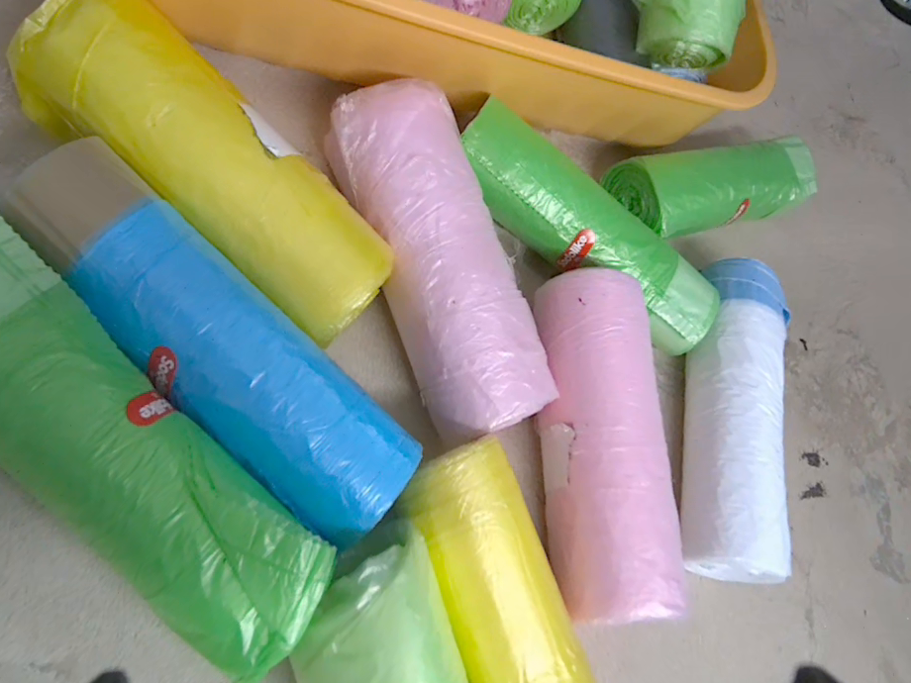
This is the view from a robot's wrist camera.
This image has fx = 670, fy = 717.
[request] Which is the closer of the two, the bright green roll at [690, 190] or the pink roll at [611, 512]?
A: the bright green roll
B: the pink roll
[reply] B: the pink roll
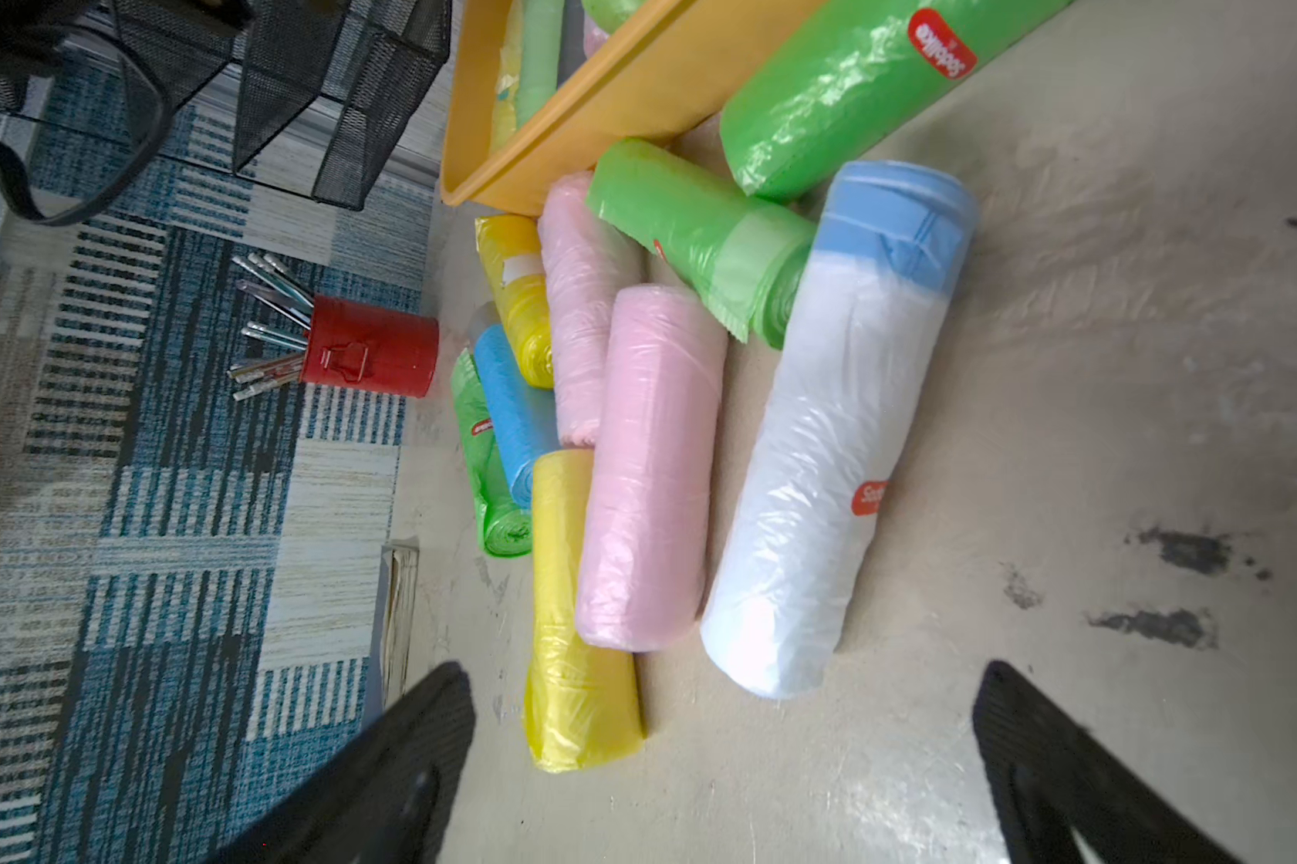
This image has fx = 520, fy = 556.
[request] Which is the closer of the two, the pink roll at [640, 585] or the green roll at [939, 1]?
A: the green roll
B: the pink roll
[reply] A: the green roll
